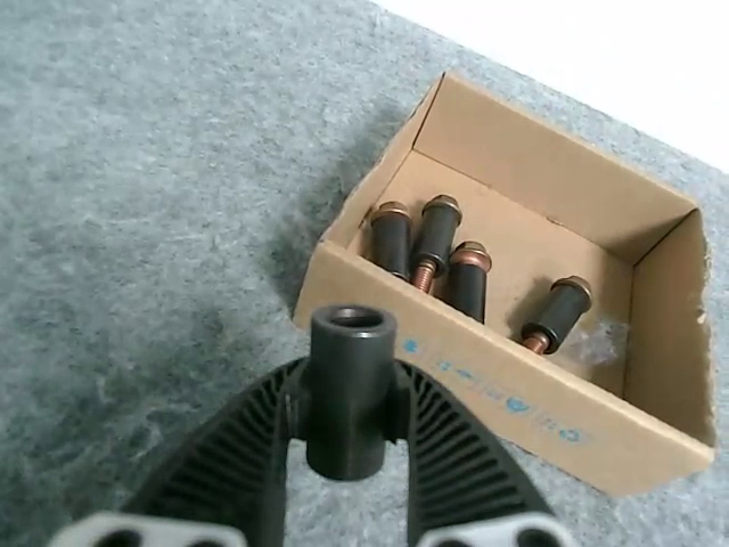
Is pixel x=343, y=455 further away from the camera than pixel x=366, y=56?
No
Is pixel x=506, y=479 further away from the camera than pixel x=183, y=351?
No
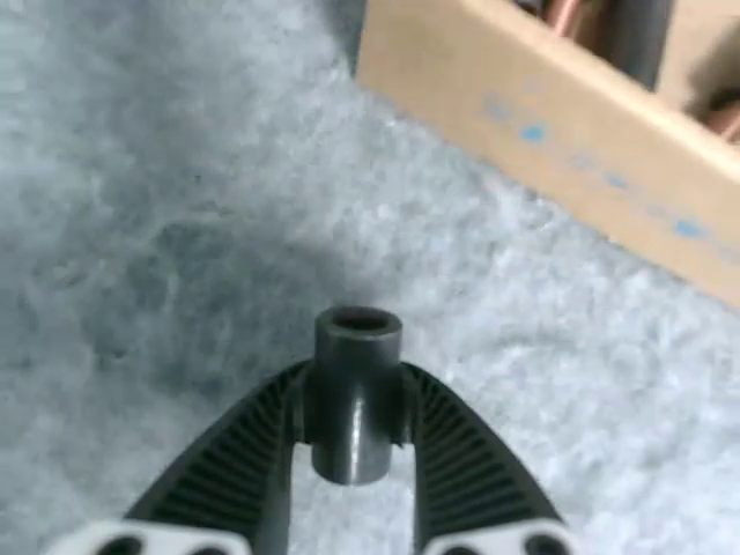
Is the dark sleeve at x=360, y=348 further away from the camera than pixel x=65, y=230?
No
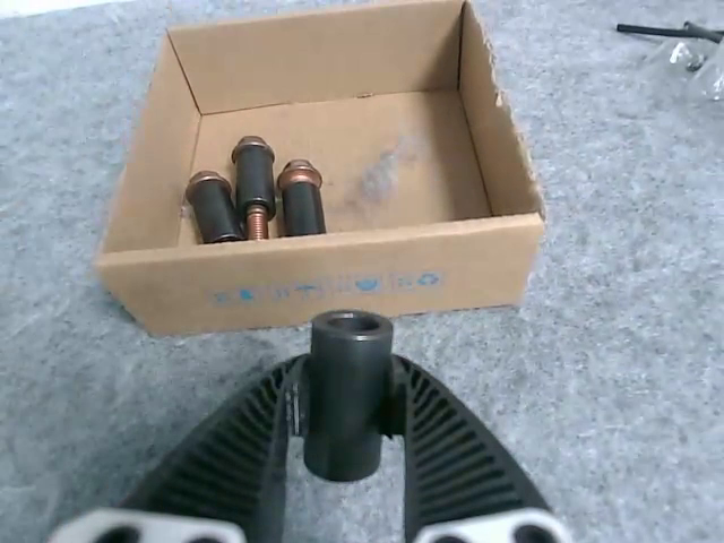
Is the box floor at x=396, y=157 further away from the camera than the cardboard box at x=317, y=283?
Yes
